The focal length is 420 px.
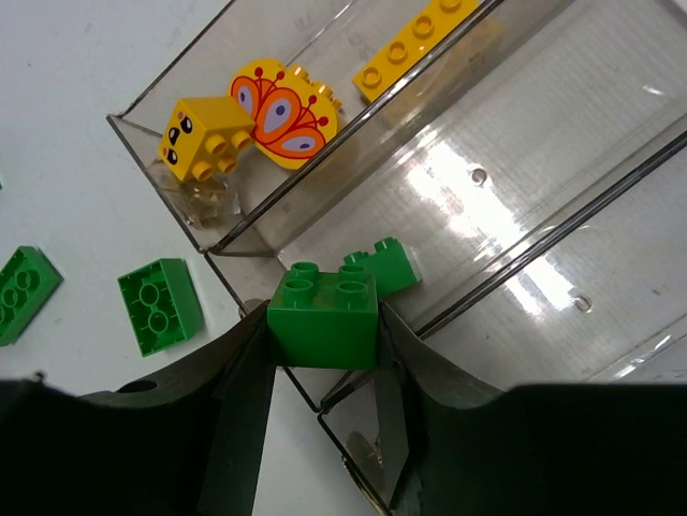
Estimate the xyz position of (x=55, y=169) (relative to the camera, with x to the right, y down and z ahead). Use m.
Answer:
(-0.192, -0.063, 0.277)

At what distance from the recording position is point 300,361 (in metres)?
0.12

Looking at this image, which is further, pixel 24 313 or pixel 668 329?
pixel 24 313

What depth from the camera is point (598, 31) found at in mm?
195

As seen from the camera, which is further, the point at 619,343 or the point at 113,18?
the point at 113,18

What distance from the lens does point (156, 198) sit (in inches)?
10.14

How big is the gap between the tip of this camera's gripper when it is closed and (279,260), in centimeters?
9.2

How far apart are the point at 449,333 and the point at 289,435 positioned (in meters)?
0.11

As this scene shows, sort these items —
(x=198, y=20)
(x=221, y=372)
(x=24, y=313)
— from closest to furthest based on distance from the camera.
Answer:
(x=221, y=372) → (x=198, y=20) → (x=24, y=313)

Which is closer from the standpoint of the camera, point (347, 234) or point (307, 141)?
point (307, 141)

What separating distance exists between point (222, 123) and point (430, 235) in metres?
0.11

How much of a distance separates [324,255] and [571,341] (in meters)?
0.13

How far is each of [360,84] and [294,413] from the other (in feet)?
0.58

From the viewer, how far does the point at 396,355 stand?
0.09m

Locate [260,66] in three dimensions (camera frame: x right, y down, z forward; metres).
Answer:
(-0.040, -0.095, 0.201)

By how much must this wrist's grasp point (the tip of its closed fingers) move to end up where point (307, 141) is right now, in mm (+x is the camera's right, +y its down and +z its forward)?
(-11, -74, 46)

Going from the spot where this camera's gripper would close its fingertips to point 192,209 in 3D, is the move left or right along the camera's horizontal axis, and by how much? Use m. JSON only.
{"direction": "left", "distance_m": 0.061}

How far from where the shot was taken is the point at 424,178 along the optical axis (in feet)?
0.71

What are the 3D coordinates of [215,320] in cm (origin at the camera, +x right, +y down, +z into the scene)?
(-7.6, 3.3, 24.8)

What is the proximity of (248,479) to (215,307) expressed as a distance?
15.7 cm

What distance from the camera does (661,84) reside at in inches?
7.42

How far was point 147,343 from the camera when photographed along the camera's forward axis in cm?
23.6

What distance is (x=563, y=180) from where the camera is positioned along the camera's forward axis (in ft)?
0.65

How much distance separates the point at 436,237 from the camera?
0.21 metres

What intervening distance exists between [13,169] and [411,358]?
1.055 ft

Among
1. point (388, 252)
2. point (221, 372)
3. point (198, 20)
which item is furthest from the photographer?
point (198, 20)

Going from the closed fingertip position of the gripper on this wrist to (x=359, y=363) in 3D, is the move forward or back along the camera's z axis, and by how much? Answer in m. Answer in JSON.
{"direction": "back", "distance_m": 0.027}
